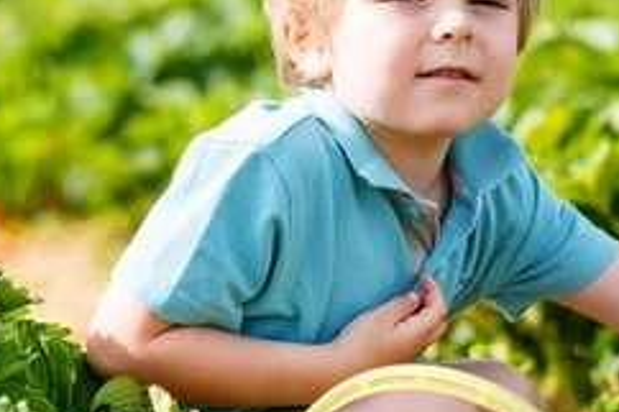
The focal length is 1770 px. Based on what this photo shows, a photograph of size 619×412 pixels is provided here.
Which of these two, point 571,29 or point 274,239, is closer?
point 274,239

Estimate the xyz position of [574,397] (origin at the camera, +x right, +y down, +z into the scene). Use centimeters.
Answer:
(59, 43, 391)

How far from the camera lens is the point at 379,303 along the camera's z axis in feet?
8.46

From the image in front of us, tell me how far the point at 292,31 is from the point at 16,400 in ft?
2.44

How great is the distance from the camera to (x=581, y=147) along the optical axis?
3.93 meters

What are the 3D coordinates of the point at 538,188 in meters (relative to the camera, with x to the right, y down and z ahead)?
(0.36, -0.03, 2.76)

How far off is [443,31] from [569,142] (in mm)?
1735

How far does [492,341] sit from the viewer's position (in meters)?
3.93

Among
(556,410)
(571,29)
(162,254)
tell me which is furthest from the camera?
(571,29)

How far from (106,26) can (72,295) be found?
2249 millimetres

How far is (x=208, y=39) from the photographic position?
268 inches

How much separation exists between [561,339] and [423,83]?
1.50 m

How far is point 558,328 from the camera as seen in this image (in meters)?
3.82

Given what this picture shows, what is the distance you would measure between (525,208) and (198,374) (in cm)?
60

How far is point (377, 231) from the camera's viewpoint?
2.57 m

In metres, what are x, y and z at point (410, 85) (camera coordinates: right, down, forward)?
(0.14, -0.17, 2.47)

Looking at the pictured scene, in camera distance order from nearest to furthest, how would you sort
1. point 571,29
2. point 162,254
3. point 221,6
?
point 162,254 < point 571,29 < point 221,6

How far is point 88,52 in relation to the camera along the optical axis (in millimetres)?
7208

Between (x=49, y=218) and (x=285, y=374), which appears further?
(x=49, y=218)

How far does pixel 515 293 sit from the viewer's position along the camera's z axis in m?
2.83

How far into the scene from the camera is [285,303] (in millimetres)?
2484

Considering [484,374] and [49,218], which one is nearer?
[484,374]

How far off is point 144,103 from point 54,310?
1335mm
